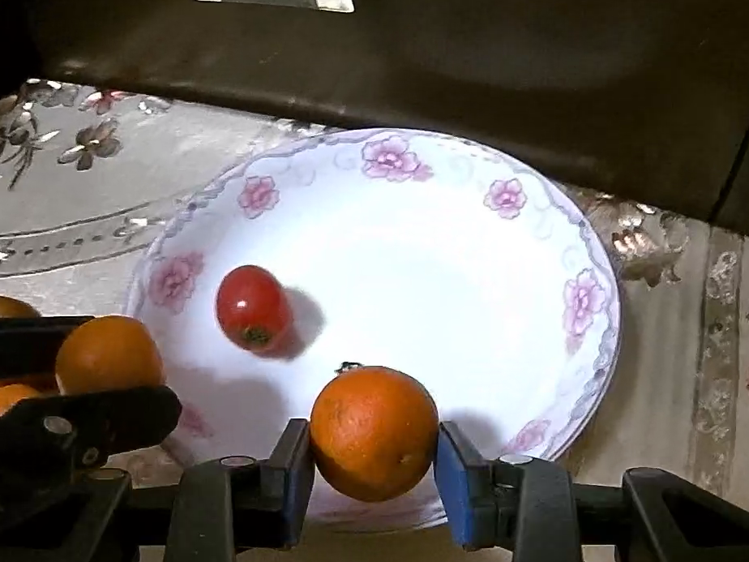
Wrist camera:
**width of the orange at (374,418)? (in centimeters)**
About 2.8 cm across.

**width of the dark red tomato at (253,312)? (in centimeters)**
About 2.7 cm across.

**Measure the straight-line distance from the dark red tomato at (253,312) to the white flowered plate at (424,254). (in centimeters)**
I get 7.8 cm.

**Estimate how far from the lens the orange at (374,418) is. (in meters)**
0.128 m, roughly.

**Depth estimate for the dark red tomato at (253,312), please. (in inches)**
About 8.2 in.

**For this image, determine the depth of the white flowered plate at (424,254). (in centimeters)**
24.9 cm from the camera.

